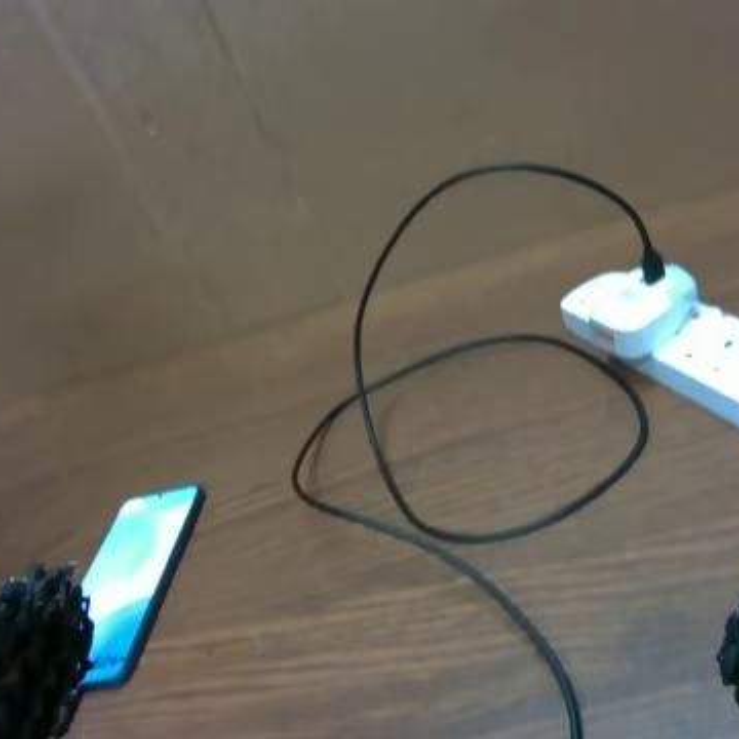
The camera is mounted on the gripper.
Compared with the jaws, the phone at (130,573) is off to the left.
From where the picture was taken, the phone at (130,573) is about 0.463 meters away.
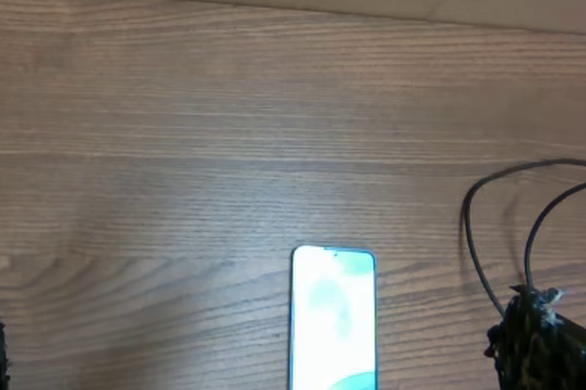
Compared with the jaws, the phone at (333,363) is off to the right.
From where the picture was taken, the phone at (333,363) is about 0.406 meters away.
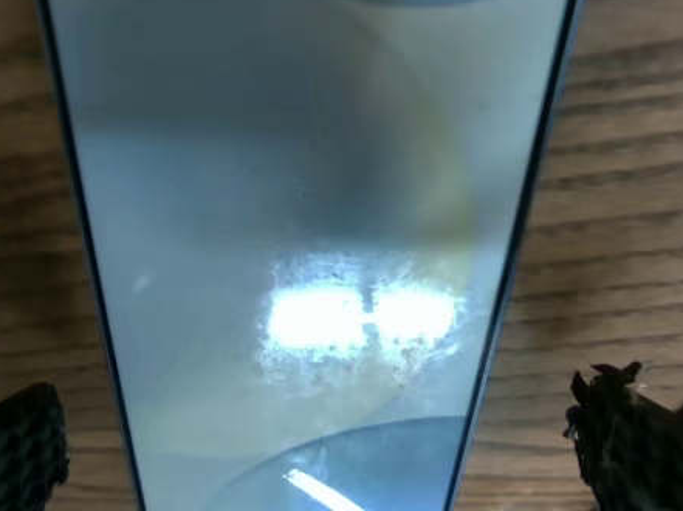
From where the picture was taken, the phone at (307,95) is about 0.076 meters away.
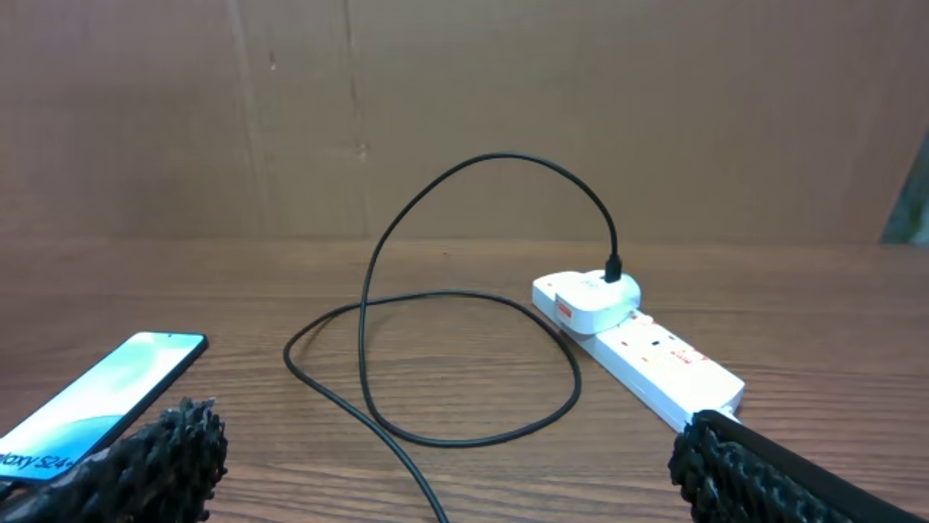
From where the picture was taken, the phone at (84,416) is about 0.343 meters away.
